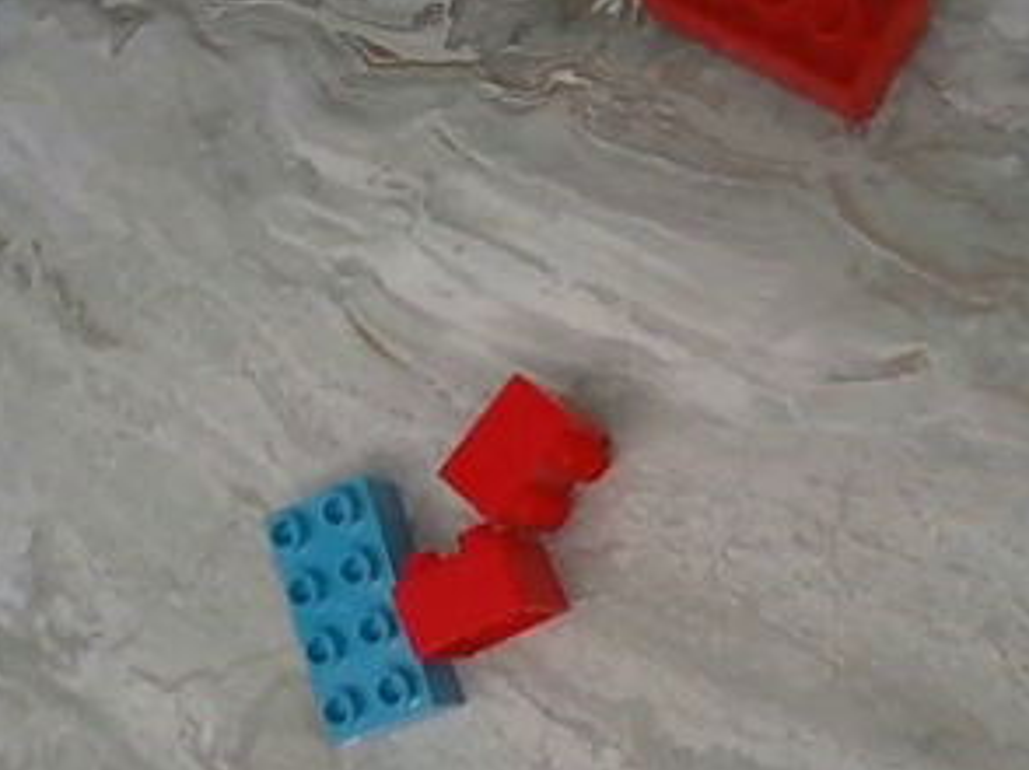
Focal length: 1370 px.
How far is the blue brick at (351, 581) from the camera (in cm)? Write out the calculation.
True size: about 6.2 cm
Edges: (324, 492), (397, 726)
Size in pixels = sqrt((397 - 324)^2 + (726 - 492)^2) = 245 px
Distance = focal length * true size / size in pixels = 1370 * 6.2 / 245 = 34.7 cm
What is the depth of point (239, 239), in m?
0.39
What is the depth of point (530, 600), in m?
0.33
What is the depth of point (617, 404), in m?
0.35
